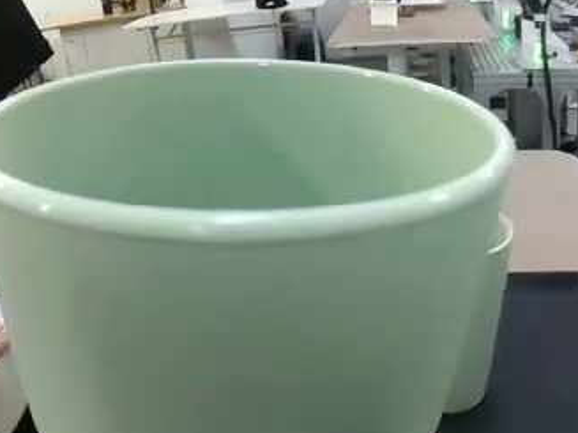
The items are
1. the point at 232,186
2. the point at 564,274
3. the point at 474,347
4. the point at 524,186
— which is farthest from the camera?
the point at 524,186

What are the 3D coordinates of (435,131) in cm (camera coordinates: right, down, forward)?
(2.4, -1.4, 10.1)

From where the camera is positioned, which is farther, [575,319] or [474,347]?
[575,319]

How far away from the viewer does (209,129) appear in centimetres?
12.0

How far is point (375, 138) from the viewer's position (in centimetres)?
11.1

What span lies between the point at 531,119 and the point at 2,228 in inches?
112.82

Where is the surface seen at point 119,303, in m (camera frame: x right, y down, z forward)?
(-0.017, 0.008, 0.061)

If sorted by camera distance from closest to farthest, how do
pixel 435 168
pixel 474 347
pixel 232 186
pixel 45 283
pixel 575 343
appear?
pixel 45 283 → pixel 435 168 → pixel 232 186 → pixel 474 347 → pixel 575 343

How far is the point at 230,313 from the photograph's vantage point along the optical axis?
0.199ft

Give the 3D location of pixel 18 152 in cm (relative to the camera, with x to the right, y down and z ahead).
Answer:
(-4.1, -1.0, 9.1)

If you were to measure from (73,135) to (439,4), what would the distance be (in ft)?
9.42

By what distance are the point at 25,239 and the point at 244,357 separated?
2.6 cm

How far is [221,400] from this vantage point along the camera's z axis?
0.07 meters

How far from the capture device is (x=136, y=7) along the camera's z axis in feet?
13.40

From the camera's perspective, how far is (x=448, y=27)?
2.29 m

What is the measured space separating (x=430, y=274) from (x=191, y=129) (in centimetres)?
6.5

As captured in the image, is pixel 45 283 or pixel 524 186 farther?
pixel 524 186

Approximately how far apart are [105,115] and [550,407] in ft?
1.63

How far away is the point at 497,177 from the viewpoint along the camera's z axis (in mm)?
71

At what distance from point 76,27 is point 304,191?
14.113ft

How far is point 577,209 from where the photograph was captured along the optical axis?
32.16 inches

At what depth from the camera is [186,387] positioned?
65mm

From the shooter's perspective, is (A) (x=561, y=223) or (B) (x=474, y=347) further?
(A) (x=561, y=223)
